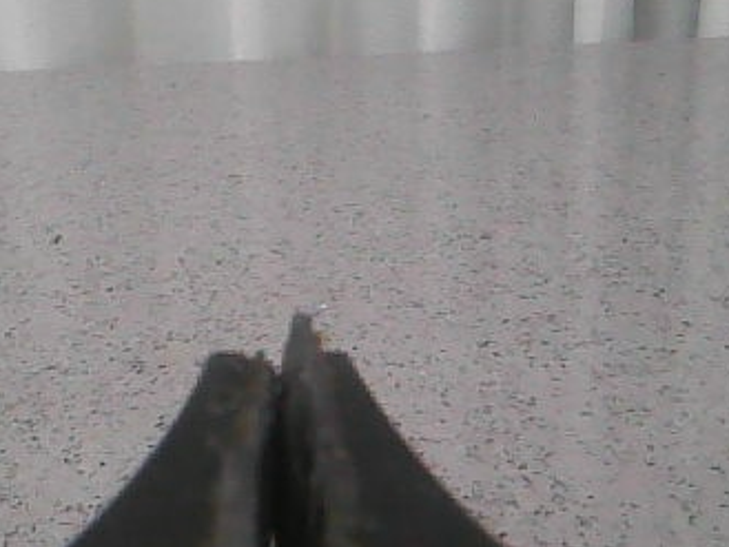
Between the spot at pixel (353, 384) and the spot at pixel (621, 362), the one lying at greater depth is the spot at pixel (621, 362).
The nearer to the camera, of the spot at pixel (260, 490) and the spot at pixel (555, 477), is the spot at pixel (260, 490).
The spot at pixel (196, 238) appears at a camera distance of 44.2 cm.
